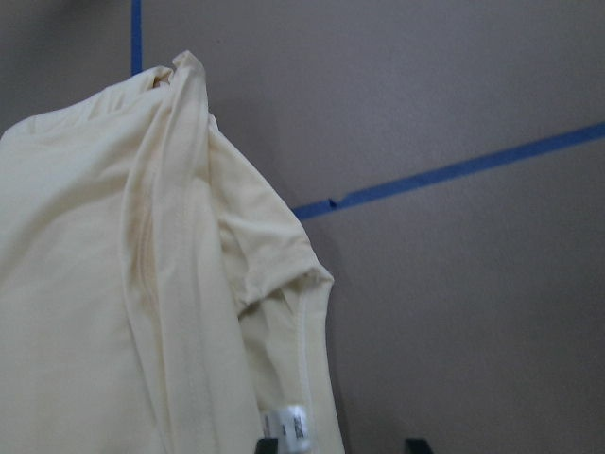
### How far away from the viewer does the surface at (349, 58) sit? Use cm. Number only.
33.6

### distance camera the surface at (8, 133)
Use cm. Number only.
35.5

### closest to cam between the surface at (527, 77) and the surface at (99, 347)?
surface at (99, 347)

### Depth estimate for the surface at (492, 408), please. Use cm. Number only.
20.6

### Where along the depth axis is the surface at (268, 362), counting from the camera? Use cm. Number only.
22.4

### From this vantage point, how far off is the surface at (553, 43)? Use cm. Number only.
30.6

